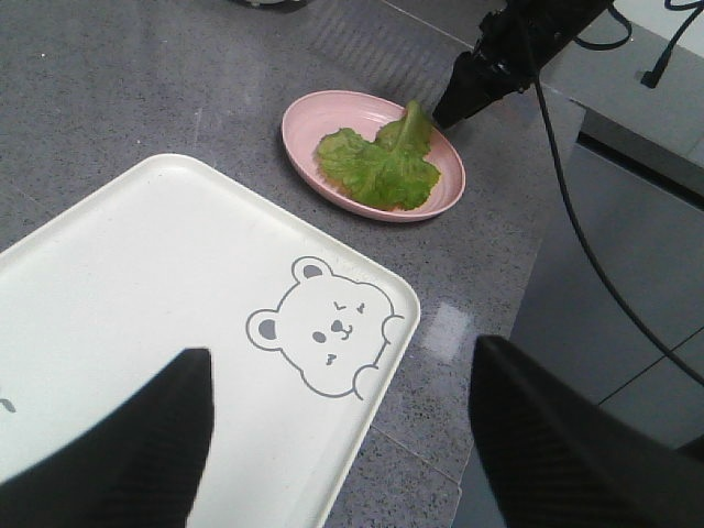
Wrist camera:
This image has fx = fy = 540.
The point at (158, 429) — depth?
I'd estimate 8.7 centimeters.
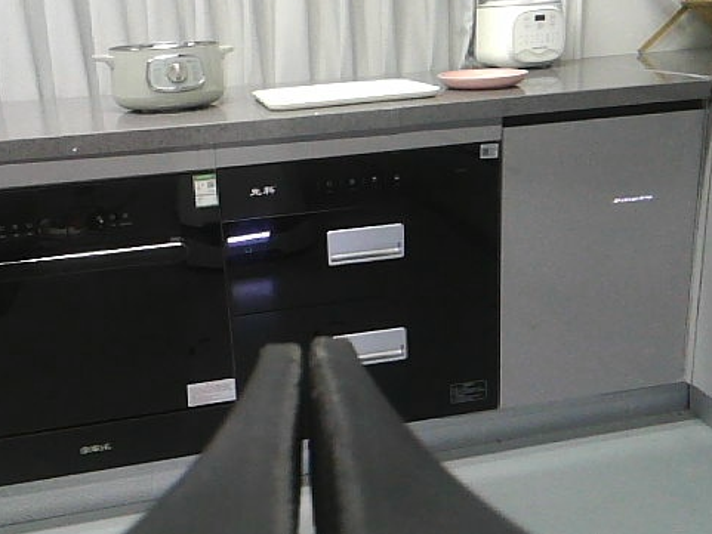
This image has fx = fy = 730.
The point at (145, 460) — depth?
I'd estimate 156.3 centimeters.
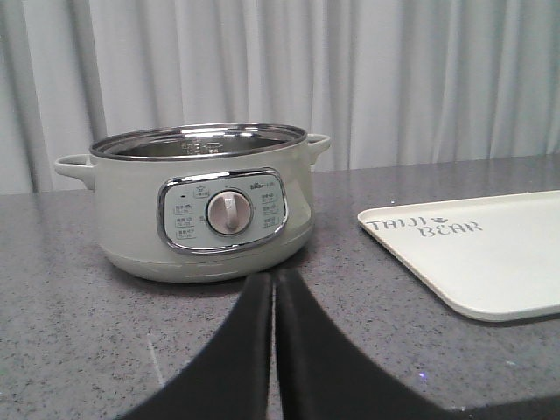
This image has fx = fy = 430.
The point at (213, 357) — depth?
I'd estimate 7.8 centimeters.
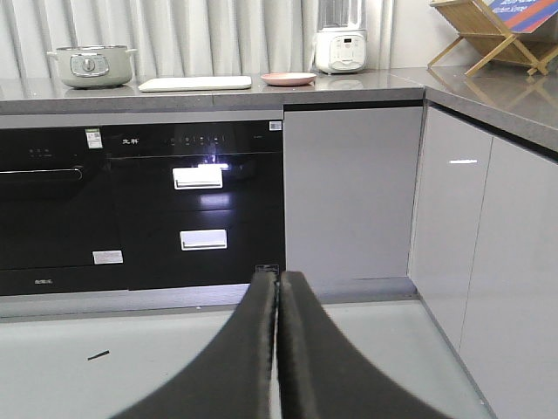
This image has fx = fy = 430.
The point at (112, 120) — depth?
I'd estimate 138.7 centimeters.
